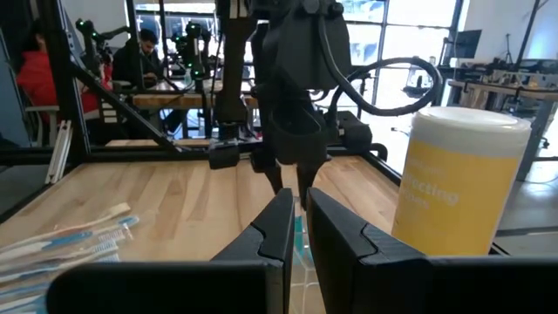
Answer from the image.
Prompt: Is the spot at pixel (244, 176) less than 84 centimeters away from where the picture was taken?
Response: yes

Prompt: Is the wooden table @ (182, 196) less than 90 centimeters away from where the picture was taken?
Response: yes

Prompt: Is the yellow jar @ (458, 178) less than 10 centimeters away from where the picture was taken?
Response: no

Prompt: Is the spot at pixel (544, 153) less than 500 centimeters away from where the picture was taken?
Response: yes

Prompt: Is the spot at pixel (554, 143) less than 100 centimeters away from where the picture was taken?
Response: no

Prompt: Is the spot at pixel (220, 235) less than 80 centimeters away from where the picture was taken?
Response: yes

